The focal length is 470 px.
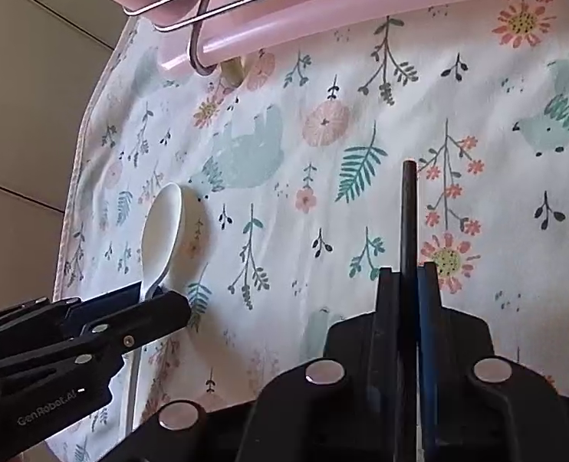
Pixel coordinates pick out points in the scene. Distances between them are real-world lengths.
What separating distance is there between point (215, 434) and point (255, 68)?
200mm

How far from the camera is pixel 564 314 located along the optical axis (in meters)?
0.119

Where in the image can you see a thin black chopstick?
(408, 218)

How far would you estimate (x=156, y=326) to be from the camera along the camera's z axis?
8.33 inches

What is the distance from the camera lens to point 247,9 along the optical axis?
0.636ft

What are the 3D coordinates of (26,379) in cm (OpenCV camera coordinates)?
(-9.8, 5.7, 15.0)

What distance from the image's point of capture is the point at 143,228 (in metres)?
0.274

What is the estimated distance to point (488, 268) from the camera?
5.45 inches

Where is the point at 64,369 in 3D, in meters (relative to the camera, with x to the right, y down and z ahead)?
(-0.082, 0.051, 0.153)

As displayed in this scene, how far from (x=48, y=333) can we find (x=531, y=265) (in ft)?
0.726

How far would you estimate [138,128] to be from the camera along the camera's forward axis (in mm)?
305

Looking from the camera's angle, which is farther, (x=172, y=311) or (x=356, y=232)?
(x=172, y=311)

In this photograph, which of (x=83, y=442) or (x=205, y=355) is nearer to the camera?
(x=205, y=355)

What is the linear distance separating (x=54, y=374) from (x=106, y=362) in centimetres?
2.9

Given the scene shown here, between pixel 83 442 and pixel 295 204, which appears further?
pixel 83 442

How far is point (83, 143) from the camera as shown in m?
0.330

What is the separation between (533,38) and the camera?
0.139 meters
